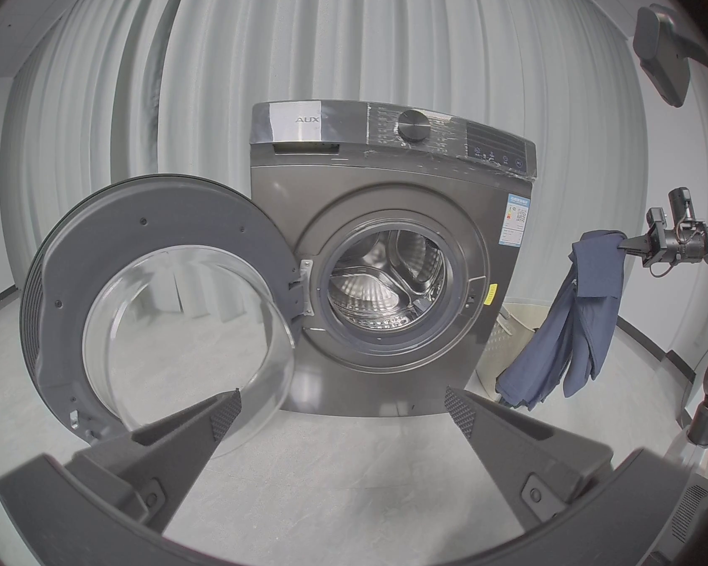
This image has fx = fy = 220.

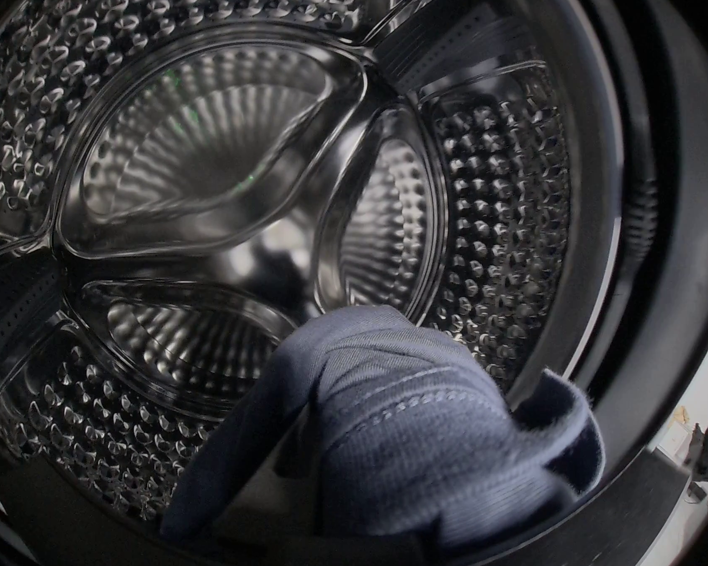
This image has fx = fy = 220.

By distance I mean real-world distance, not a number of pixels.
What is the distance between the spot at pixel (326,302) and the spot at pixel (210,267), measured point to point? About 12.6 cm.
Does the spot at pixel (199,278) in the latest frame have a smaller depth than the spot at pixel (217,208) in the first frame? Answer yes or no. Yes.
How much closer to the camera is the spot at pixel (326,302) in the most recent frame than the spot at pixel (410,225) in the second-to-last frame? 17.6 cm.
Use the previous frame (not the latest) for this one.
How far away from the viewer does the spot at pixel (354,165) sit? About 35.9 cm.
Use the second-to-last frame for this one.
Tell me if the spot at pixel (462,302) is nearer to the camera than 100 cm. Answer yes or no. Yes.
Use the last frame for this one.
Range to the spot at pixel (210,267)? About 18.5 cm.
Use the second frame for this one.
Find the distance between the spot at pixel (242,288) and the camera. About 20.2 cm.
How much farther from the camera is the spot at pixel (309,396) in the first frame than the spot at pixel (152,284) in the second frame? 43.0 cm.
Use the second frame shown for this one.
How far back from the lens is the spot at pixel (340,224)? About 22.8 cm.
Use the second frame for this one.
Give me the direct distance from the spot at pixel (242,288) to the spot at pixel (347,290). About 11.6 cm.
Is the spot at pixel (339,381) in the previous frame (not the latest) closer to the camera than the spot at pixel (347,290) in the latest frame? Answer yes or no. No.
